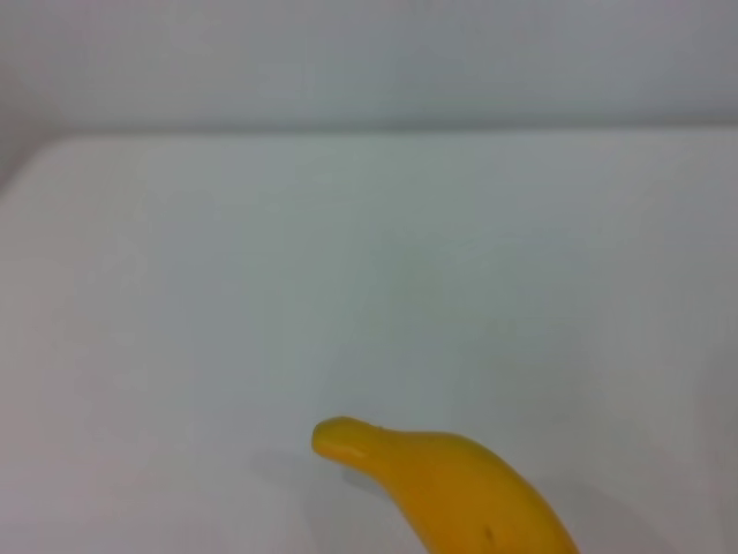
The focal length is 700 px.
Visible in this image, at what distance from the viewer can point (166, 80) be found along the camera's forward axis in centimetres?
47.3

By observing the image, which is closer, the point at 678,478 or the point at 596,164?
the point at 678,478

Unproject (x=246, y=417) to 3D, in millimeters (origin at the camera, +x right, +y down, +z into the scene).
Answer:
(-52, 62, 319)

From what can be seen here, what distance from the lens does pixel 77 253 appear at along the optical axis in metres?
0.420

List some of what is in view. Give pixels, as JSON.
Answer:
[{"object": "banana", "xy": [456, 491]}]

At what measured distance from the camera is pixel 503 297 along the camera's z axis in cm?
34.6

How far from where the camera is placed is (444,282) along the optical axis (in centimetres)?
35.9

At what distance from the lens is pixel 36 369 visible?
1.177 feet

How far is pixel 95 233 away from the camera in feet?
1.416

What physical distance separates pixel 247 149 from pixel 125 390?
19.8 cm

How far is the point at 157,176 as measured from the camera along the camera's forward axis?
0.466 m

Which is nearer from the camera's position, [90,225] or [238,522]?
[238,522]

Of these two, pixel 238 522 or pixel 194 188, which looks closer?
pixel 238 522

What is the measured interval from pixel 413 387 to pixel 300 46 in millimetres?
239

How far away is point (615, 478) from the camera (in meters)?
0.273

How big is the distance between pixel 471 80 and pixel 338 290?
0.170 meters

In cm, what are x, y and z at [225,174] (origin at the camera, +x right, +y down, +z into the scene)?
(-8.8, -6.8, 45.7)

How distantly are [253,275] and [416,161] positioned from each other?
129mm
